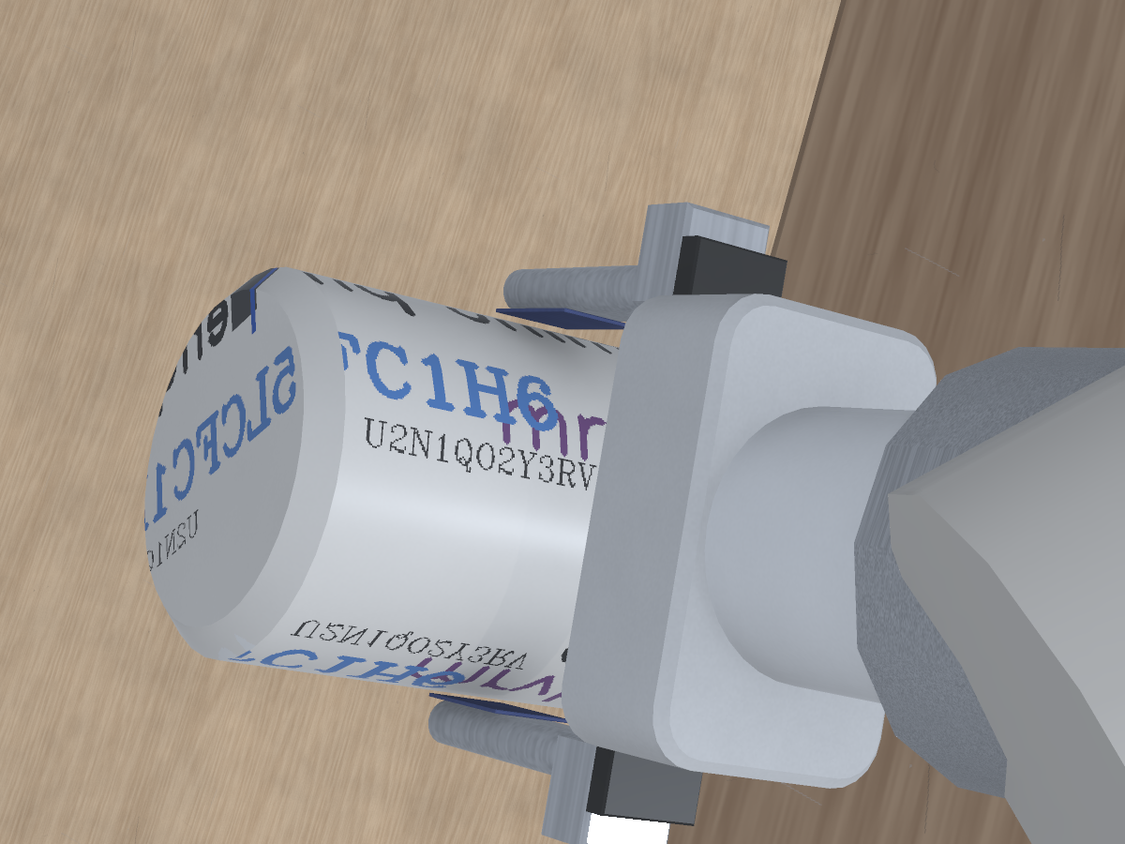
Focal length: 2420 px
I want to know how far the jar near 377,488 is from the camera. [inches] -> 18.8 inches
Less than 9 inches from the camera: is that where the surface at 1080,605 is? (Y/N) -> N
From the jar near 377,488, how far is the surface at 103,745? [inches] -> 46.2 inches
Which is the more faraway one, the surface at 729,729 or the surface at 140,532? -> The surface at 140,532
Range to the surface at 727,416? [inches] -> 16.8 inches
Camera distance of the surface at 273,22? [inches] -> 67.4 inches
